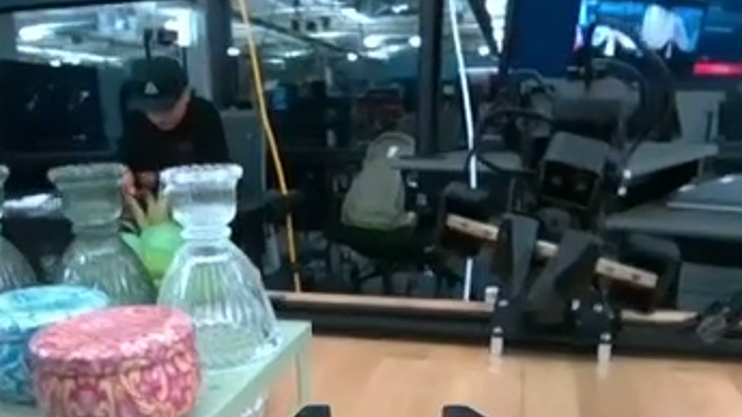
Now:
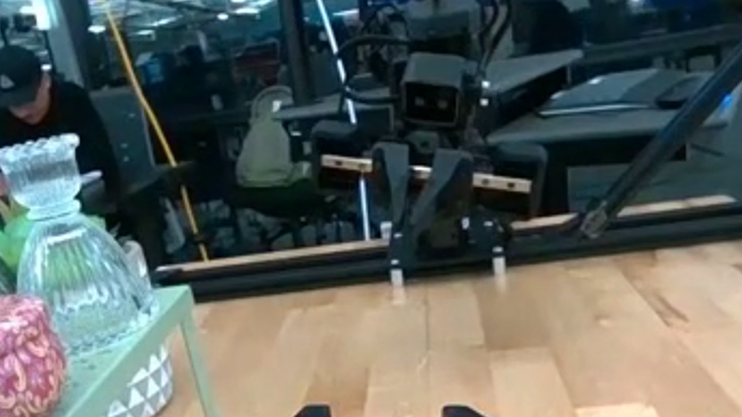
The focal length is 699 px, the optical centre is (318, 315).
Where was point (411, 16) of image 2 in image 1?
[561, 95]
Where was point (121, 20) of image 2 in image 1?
[258, 47]
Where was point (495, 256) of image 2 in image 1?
[602, 343]
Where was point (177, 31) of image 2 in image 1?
[306, 64]
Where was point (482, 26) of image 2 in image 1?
[630, 116]
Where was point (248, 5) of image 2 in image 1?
[379, 49]
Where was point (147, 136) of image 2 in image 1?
[263, 160]
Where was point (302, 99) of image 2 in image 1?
[424, 152]
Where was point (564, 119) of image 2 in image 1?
[692, 214]
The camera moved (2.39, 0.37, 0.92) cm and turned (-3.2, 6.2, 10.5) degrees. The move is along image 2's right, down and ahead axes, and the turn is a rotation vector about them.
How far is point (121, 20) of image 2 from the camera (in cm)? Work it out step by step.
Same point in image 1: (258, 47)
Lens distortion: small
Without the rotation = (258, 47) rotated by (3.2, -6.2, -10.5) degrees = (125, 19)
Shift in x = 125 - 121 = 4 px, too small to triangulate
Depth ≈ 308.6 cm
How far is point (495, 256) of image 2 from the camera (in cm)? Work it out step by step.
Same point in image 1: (602, 343)
Lens distortion: small
Without the rotation = (602, 343) rotated by (3.2, -6.2, -10.5) degrees = (515, 260)
Shift in x = 515 - 495 = 20 px
Pixels from centre = 515 - 318 = 197 px
Depth = (focal length × move right - pixels from centre × move ahead) / shift = (699 × 2.39 - 197 × 0.92) / 20 = (1670.61 - 181.24) / 20 = 1489.37 / 20 = 74.5 cm
